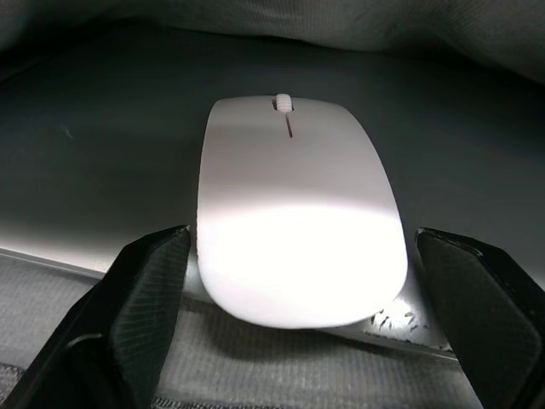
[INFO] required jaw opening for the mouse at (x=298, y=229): 6 centimeters
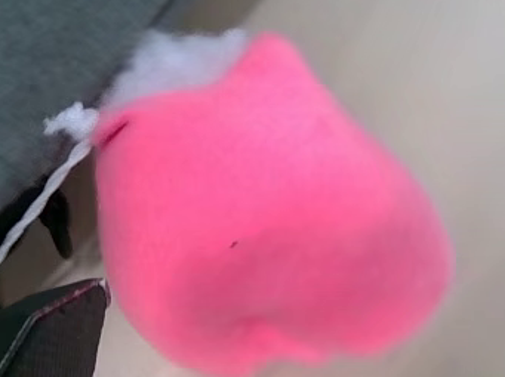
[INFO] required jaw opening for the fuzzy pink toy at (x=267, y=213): 9 centimeters
